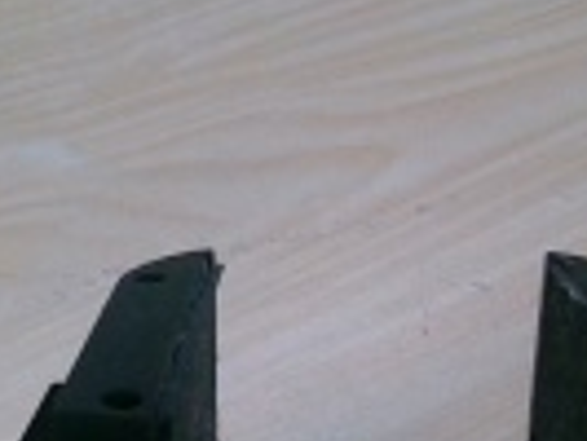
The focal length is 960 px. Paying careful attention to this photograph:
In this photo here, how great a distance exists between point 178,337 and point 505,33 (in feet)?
0.798

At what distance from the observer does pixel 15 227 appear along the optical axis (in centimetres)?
24.0

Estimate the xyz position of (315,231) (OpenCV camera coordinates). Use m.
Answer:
(0.006, 0.003, 0.248)

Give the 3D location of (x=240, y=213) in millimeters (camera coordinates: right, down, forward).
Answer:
(-13, -1, 250)

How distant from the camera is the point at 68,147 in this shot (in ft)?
0.850

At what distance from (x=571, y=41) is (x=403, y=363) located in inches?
5.54

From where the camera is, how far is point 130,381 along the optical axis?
0.083 m

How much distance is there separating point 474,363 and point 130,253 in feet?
0.288

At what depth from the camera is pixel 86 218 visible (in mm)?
244

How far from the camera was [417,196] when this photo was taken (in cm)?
26.0

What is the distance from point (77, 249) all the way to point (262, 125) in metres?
0.066

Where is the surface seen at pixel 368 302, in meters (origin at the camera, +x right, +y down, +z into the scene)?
(0.019, 0.020, 0.235)

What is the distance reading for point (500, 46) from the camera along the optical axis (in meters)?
0.307

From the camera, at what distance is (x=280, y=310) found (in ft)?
0.756

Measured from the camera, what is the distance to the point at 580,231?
25.8 centimetres

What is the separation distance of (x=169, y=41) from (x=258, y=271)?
8.8cm

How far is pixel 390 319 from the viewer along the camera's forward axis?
9.12 inches
